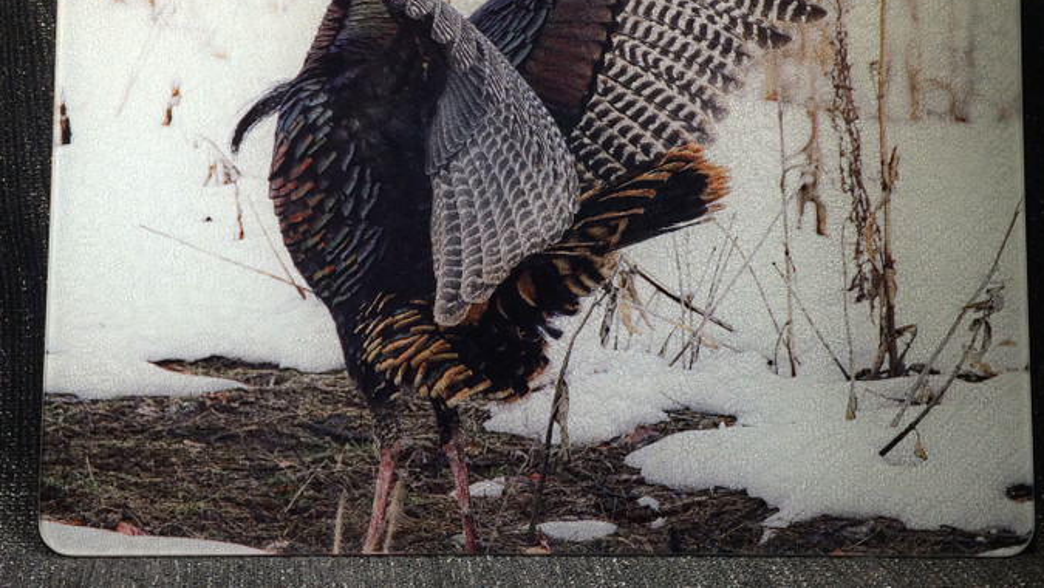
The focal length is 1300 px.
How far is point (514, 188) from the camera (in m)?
0.509
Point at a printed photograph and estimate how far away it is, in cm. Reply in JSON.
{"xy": [535, 172], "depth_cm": 51.0}
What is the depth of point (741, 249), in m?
0.512
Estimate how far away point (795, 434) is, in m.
0.511
